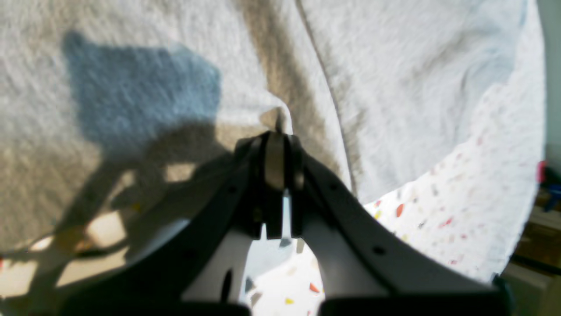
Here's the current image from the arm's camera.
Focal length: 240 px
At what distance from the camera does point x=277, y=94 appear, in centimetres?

I'd estimate 13.0 centimetres.

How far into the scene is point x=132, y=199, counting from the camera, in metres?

That's 0.103 metres.

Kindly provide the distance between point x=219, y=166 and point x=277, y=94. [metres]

Just about 0.049 metres.

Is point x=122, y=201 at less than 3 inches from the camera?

no

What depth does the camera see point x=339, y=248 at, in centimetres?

The depth is 6.6 centimetres.

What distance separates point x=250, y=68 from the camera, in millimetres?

About 117 millimetres from the camera.

